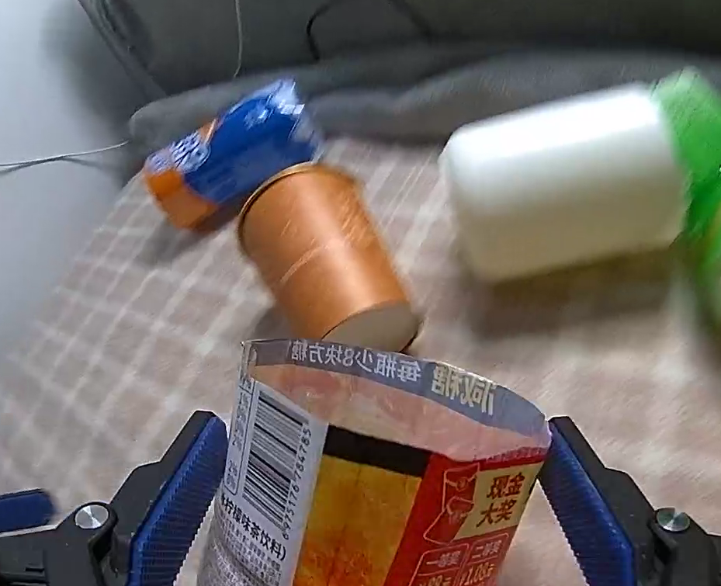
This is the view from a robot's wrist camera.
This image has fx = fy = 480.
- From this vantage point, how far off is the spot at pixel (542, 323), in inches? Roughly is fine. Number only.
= 8
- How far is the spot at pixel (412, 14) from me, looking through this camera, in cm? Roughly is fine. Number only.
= 28
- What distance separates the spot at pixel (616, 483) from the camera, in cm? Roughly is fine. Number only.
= 8
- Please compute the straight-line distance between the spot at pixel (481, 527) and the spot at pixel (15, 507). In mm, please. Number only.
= 217
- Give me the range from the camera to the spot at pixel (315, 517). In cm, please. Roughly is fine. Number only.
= 8
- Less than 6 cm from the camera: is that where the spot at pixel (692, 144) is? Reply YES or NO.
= NO.
